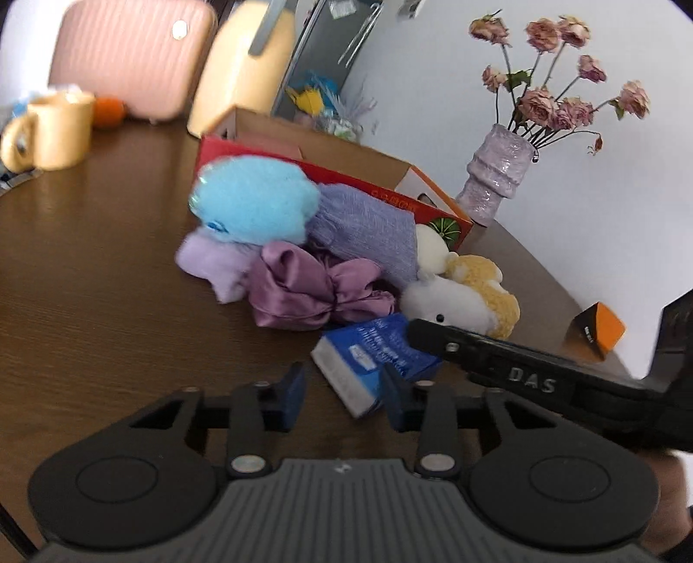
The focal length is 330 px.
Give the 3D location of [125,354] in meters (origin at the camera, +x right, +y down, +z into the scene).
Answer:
(-0.123, 0.037, 0.149)

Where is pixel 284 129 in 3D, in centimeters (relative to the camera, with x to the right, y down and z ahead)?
(-9.6, -25.4, 46.6)

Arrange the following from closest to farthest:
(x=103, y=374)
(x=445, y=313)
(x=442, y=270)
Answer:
(x=103, y=374) < (x=445, y=313) < (x=442, y=270)

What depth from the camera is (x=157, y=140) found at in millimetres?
390

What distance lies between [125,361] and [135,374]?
0.035ft

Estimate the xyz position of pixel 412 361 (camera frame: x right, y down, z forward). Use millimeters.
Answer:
(43, 46, 202)

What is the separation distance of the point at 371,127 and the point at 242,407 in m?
2.152

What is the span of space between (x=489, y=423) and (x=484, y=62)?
1469 millimetres

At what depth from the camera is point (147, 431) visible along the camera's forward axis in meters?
0.062

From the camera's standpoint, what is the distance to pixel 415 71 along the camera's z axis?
1.526 m

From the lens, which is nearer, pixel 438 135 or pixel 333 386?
pixel 333 386

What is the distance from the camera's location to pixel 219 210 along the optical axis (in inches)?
7.66

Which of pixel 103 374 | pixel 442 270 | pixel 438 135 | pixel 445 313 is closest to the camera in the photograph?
pixel 103 374

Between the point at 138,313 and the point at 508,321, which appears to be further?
the point at 508,321

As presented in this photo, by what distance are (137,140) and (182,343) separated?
37.6 cm

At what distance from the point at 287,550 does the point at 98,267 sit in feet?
0.750

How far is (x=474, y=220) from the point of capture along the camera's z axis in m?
0.724

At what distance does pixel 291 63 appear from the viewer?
243.6 cm

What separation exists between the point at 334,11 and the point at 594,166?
9.130 feet

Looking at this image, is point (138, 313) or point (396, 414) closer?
point (396, 414)

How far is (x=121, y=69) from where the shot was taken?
13.65 inches

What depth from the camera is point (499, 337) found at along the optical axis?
26.9 centimetres

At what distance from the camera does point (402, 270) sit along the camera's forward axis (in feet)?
0.939
